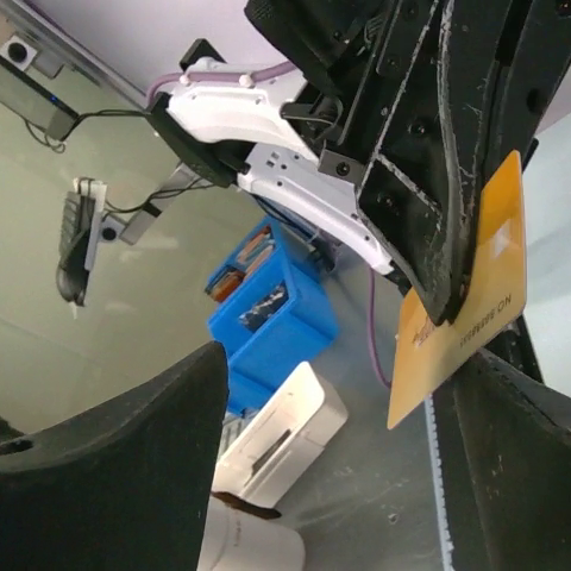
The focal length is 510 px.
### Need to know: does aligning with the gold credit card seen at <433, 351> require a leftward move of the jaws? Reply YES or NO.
NO.

